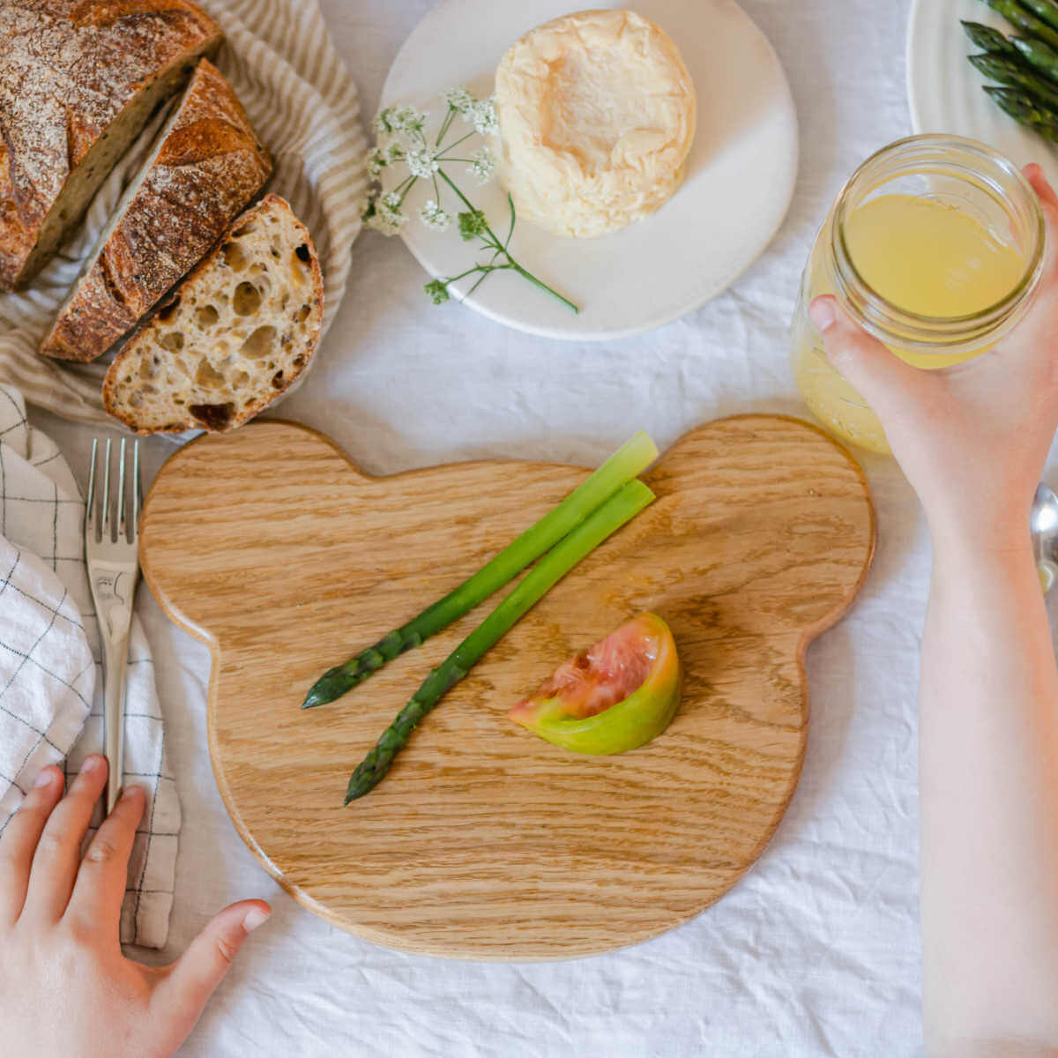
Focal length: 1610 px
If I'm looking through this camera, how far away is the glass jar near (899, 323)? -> About 541 mm.
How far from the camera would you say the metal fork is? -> Maybe 653 mm.
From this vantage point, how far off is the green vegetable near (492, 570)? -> Around 642 mm.
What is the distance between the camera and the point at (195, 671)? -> About 661 mm from the camera.
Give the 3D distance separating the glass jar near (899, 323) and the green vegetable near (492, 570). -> About 193 mm, straight-line.
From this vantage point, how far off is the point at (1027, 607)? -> Estimated at 579 mm.
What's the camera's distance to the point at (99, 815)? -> The point at (99, 815) sits about 643 mm away.
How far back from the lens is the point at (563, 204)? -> Its depth is about 634 mm.
